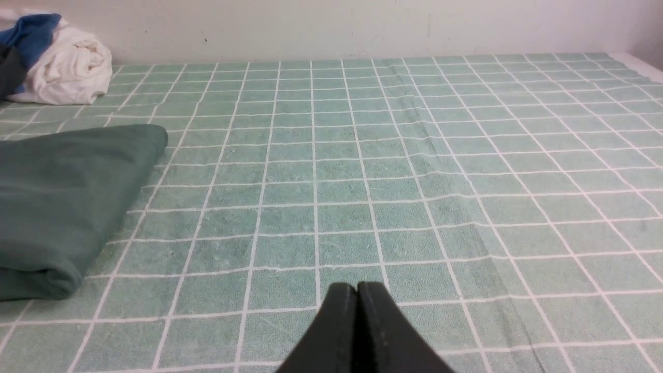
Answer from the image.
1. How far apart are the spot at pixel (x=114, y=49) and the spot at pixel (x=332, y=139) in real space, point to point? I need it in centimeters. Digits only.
43.8
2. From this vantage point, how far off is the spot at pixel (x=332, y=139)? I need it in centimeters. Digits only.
52.4
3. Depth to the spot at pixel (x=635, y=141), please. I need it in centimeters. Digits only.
51.0
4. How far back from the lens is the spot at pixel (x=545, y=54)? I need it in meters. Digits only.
0.766
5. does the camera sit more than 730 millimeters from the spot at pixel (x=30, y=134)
nope
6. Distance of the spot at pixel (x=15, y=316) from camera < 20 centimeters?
nope
